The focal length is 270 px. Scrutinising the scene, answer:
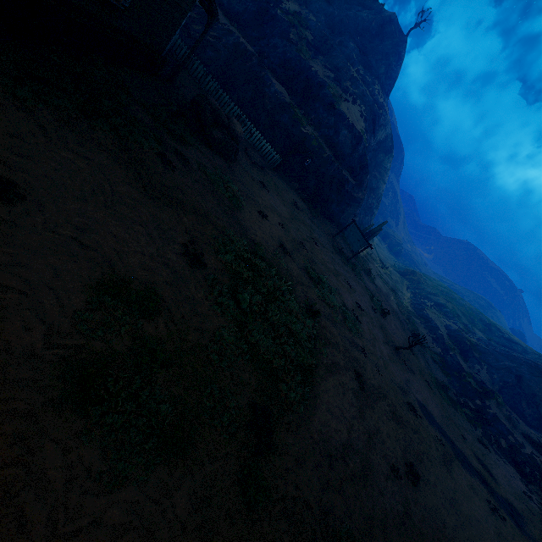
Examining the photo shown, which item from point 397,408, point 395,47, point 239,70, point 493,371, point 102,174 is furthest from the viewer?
point 395,47

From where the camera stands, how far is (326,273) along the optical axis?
587 inches

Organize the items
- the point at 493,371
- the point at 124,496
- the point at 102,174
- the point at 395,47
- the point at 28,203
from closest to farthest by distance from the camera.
1. the point at 124,496
2. the point at 28,203
3. the point at 102,174
4. the point at 493,371
5. the point at 395,47

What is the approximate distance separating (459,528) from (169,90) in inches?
794

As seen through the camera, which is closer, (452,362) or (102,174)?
(102,174)

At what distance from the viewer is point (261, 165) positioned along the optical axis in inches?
677

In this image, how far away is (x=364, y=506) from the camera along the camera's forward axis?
6.16m

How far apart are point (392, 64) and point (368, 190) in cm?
1733

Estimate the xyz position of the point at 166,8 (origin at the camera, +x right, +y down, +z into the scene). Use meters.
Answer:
(-3.75, -9.40, 9.72)

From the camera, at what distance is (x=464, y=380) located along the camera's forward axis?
23016 millimetres

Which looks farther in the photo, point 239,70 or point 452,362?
point 452,362

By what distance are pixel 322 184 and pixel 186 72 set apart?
486 inches

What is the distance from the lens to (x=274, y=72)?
2378 cm

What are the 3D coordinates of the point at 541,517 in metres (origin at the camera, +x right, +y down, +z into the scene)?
(12.58, 11.44, 12.60)

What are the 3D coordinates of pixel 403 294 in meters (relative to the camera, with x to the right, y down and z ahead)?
(18.48, 3.25, 37.78)

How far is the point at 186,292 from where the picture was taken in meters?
5.84

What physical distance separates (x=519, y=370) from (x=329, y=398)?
105 feet

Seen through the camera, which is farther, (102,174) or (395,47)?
(395,47)

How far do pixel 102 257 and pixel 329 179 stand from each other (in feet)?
70.7

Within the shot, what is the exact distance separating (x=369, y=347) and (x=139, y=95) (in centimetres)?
1410

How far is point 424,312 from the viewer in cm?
3409

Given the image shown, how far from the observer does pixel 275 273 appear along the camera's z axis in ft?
32.1

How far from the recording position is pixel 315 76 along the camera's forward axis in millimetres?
24922
